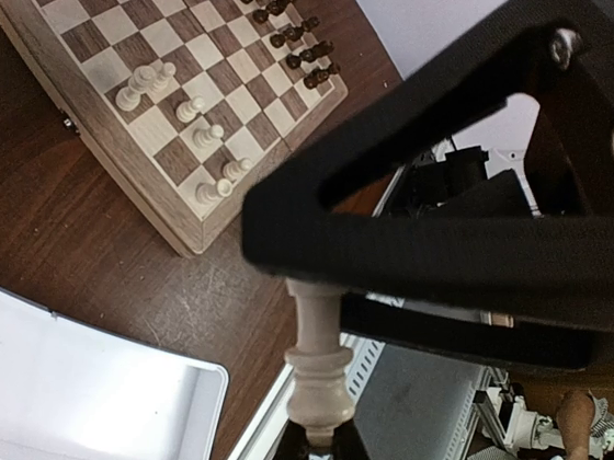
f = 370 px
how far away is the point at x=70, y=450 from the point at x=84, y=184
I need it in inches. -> 7.8 inches
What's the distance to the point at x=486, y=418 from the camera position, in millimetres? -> 711 millimetres
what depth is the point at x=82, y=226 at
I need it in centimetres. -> 23.6 centimetres
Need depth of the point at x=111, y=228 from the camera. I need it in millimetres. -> 252 millimetres
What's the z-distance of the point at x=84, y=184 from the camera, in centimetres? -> 24.0 centimetres
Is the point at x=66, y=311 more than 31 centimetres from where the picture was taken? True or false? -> false
